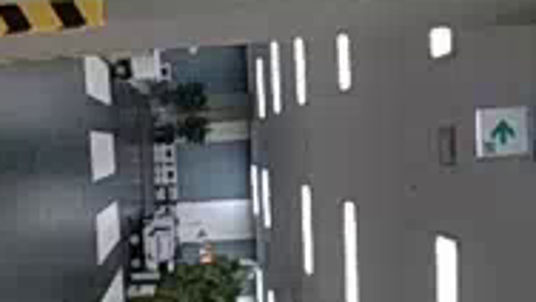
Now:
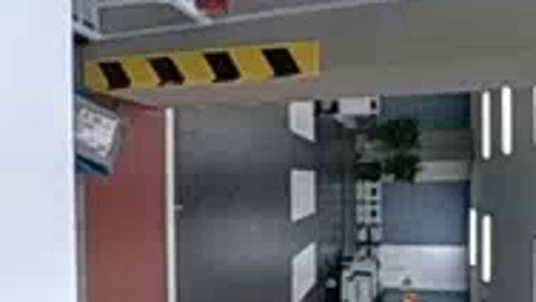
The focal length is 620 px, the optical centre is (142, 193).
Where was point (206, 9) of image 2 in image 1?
out of view
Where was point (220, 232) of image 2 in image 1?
[24, 191]
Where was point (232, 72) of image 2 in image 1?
[23, 24]
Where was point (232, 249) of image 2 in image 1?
[37, 206]
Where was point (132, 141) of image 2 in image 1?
out of view
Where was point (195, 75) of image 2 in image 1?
out of view
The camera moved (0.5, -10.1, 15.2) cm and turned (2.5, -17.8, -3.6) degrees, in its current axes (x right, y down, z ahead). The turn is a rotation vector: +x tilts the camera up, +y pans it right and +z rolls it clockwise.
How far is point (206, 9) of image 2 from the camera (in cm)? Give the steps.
In image 1: out of view, so can't triangulate
Depth by eye ≈ 184.0 cm
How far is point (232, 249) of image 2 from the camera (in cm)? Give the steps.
In image 1: (37, 206)
Lens distortion: small
With the camera's turn undone = (37, 206) rotated by (-2.5, 17.8, 3.6) degrees = (230, 233)
Shift in y = 233 − 249 = -16 px
Pixels from centre = 233 − 193 = 40 px
Depth = (focal length × move down − pixels from centre × move ahead) ÷ shift = (620 × (-10.1) − 40 × 15.2) ÷ (-16) = (-6262 − 608) ÷ (-16) = -6870 ÷ (-16) = 429.4 cm
